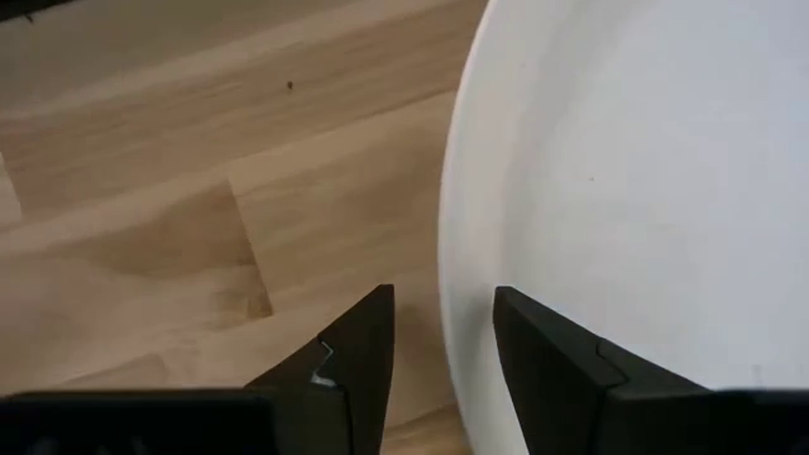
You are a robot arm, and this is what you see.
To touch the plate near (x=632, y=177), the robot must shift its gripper six centimetres right, three centimetres up and two centimetres forward.
